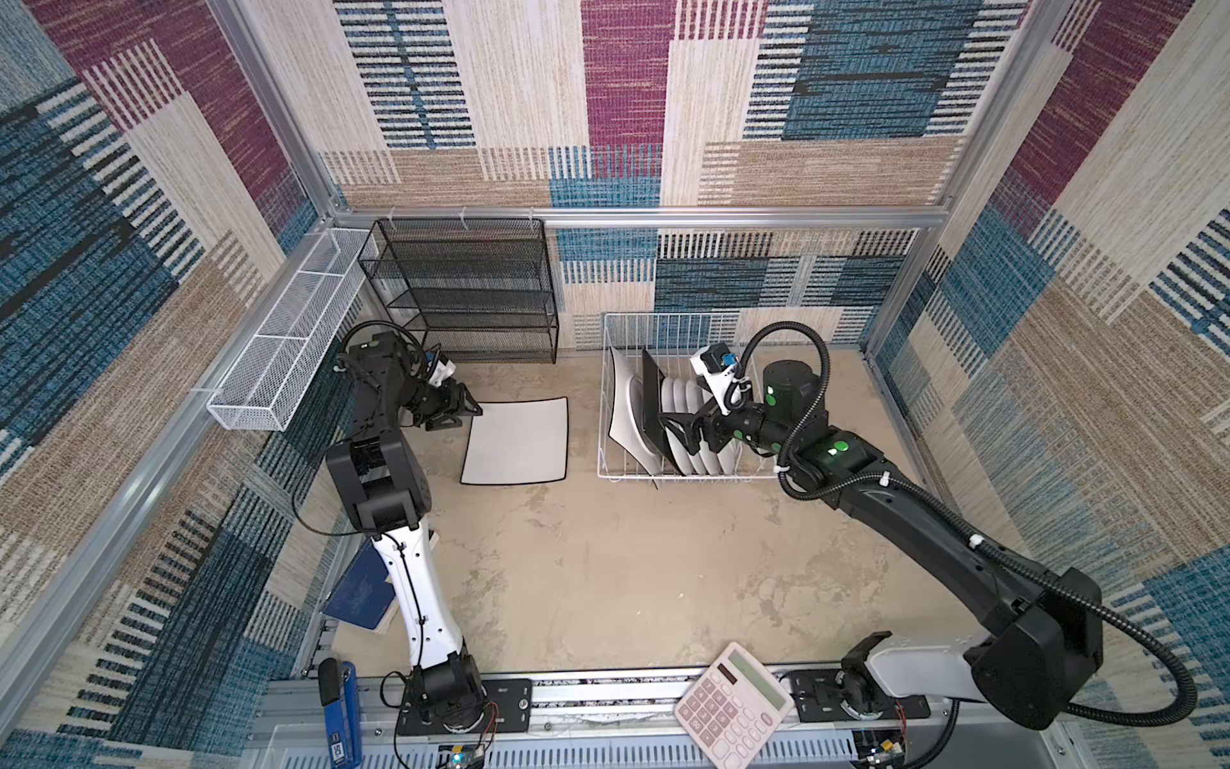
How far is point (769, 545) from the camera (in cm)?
91.4
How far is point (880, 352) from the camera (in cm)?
124.0
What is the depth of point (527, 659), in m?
0.796
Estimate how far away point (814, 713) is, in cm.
73.6
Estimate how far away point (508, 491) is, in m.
0.989
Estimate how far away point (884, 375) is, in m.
1.219
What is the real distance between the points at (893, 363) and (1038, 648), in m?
0.900
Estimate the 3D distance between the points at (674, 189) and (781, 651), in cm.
84.8
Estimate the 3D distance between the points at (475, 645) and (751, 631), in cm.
46.4
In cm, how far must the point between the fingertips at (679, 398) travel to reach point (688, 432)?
10.4
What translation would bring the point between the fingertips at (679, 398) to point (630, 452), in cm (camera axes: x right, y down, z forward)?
-7.4, 9.5, 9.6
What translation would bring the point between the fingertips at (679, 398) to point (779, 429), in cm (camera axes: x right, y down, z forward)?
11.1, 3.9, -13.8
